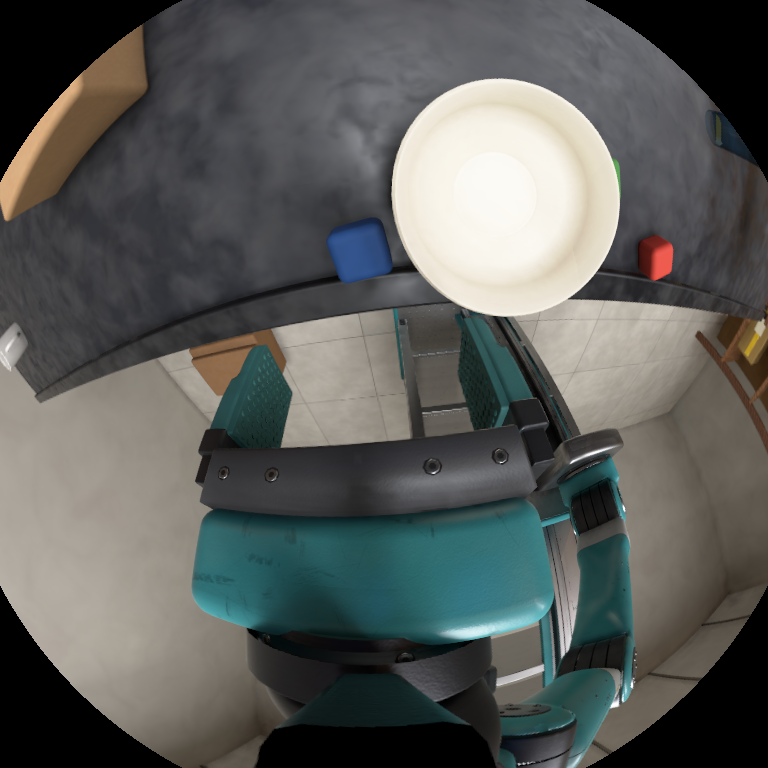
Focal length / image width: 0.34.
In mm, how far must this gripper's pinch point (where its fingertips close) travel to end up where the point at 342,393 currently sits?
1590

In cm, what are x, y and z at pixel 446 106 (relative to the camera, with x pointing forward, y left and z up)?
(8.6, -3.6, 16.0)

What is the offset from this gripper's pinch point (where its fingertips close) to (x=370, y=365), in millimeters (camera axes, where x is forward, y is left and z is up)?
(1390, 70, 95)

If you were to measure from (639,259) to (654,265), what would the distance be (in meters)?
0.03

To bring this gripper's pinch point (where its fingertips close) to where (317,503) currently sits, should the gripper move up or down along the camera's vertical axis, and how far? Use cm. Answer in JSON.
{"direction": "down", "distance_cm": 4.2}

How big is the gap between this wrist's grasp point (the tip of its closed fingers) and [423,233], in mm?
116

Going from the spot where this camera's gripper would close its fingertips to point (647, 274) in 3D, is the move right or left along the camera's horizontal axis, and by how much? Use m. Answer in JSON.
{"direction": "right", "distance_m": 0.321}

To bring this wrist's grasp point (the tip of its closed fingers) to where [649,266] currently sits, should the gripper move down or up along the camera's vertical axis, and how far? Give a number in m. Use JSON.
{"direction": "up", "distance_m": 0.122}

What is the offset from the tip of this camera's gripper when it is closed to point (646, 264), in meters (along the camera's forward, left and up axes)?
(0.039, -0.313, 0.126)

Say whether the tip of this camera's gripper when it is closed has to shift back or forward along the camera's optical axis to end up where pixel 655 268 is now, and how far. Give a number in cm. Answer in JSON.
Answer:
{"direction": "forward", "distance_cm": 2.8}

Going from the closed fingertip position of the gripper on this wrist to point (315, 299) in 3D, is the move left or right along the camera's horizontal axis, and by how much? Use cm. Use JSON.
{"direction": "left", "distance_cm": 5.4}

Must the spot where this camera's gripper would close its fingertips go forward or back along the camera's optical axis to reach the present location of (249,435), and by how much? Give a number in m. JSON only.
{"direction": "back", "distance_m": 0.034}

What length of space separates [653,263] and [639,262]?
27mm

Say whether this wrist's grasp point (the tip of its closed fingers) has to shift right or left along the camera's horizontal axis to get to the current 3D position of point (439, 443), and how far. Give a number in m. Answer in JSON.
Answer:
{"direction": "right", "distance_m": 0.023}

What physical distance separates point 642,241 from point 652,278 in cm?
4.5

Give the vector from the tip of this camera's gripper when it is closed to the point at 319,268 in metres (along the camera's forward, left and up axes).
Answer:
(0.087, 0.050, 0.092)

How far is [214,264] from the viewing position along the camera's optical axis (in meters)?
0.20

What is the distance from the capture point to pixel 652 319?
47.50 inches

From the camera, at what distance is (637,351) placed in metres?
1.46

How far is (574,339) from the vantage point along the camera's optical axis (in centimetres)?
138.8
